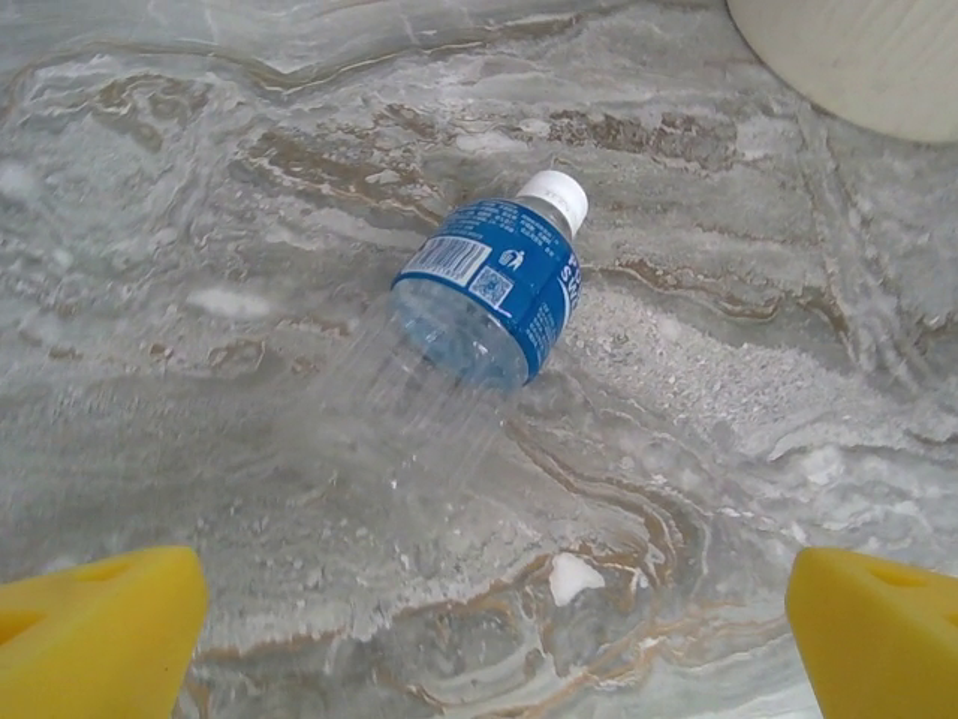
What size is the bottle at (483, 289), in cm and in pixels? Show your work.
Physical size ≈ 15.6 cm
Edges: (353, 497), (556, 173)
Size in pixels = √((556 − 353)² + (497 − 173)²) = 382 px
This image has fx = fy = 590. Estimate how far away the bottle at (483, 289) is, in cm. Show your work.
Distance from the camera = focal length × physical size ÷ size in pixels = 590 × 15.6 ÷ 382 = 24.1 cm
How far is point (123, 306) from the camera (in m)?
0.238
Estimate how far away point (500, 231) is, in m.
0.210
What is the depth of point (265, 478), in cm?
22.0
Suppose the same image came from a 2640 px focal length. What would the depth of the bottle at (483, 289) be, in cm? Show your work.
Distance from the camera = focal length × physical size ÷ size in pixels = 2640 × 15.6 ÷ 382 = 107.8 cm
